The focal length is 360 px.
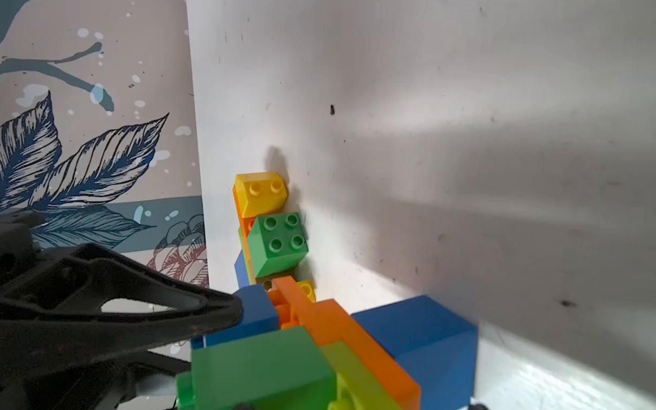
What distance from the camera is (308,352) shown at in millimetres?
106

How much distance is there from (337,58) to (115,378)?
0.176 metres

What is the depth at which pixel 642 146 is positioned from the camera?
3.22 inches

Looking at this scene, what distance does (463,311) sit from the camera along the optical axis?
136 mm

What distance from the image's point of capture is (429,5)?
139 millimetres

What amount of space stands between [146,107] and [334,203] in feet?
1.846

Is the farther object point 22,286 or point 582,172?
point 22,286

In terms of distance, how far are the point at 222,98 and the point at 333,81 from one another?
28.0 centimetres

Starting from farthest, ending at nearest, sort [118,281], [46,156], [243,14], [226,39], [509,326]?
[46,156] → [226,39] → [243,14] → [118,281] → [509,326]

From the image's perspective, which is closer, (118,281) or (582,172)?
(582,172)

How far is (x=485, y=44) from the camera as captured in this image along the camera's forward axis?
0.117 metres

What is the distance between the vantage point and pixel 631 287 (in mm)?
86

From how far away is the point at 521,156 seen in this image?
10.9 centimetres

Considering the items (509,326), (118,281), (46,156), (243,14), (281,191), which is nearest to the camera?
(509,326)

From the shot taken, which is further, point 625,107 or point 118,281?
point 118,281

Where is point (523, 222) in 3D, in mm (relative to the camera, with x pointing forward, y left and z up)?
(110, -63, -5)

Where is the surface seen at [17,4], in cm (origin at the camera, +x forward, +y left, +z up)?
(57.4, 45.1, 27.2)

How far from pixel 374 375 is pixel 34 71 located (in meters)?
0.706

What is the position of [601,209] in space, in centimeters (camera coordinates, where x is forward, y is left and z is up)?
(9.1, -7.3, -0.1)

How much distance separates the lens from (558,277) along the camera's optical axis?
103 mm

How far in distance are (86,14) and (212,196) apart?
346mm

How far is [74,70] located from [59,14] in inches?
3.02

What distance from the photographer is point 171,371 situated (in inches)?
6.29
